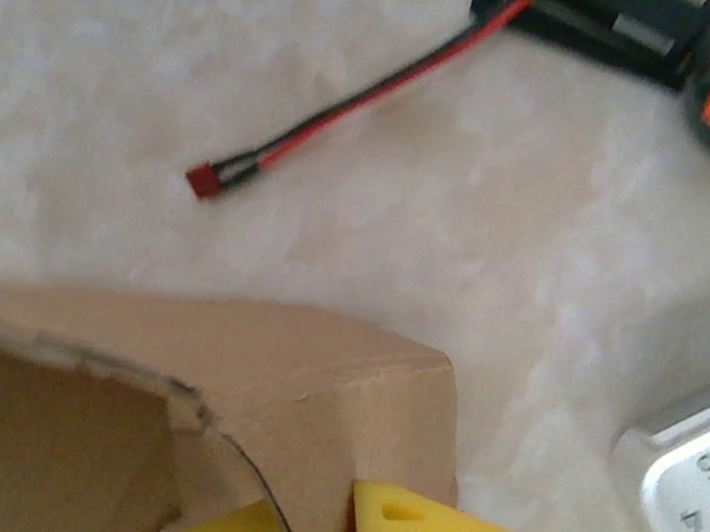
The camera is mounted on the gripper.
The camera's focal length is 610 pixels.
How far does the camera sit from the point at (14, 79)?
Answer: 29.2 centimetres
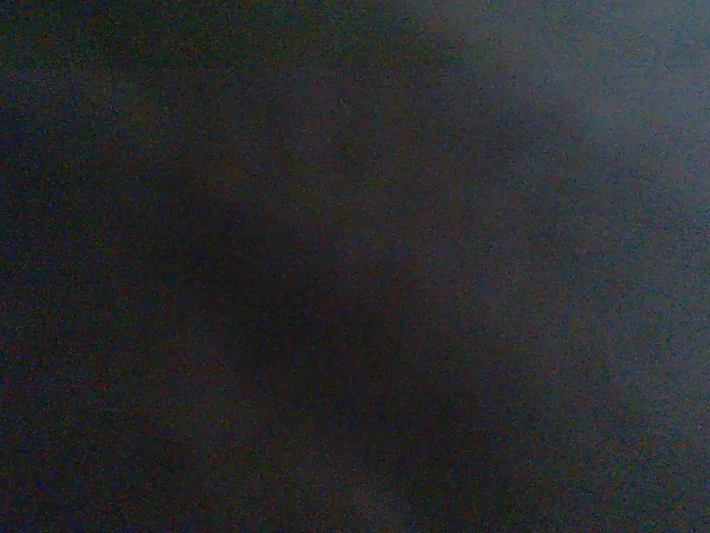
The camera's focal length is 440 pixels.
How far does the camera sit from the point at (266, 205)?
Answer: 6.2 centimetres
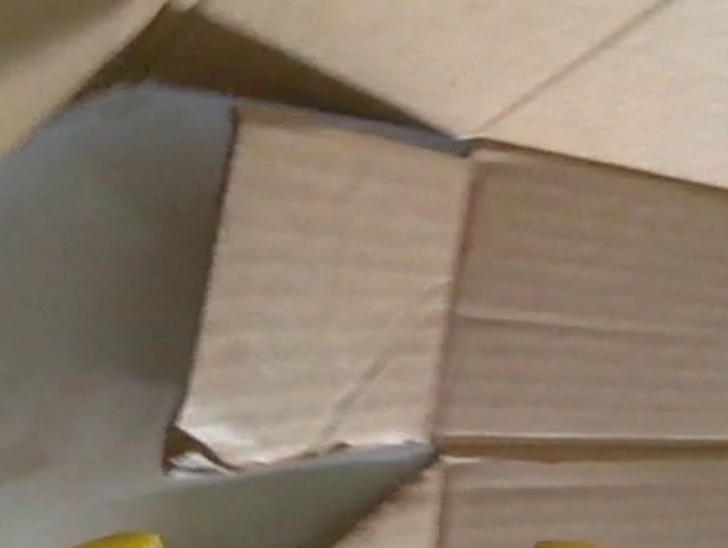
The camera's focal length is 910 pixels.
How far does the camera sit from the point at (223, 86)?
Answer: 13.2 centimetres
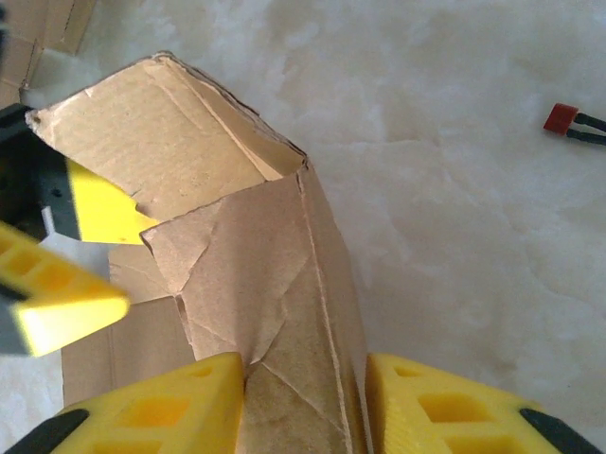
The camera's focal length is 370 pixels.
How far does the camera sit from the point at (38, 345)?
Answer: 14.2 centimetres
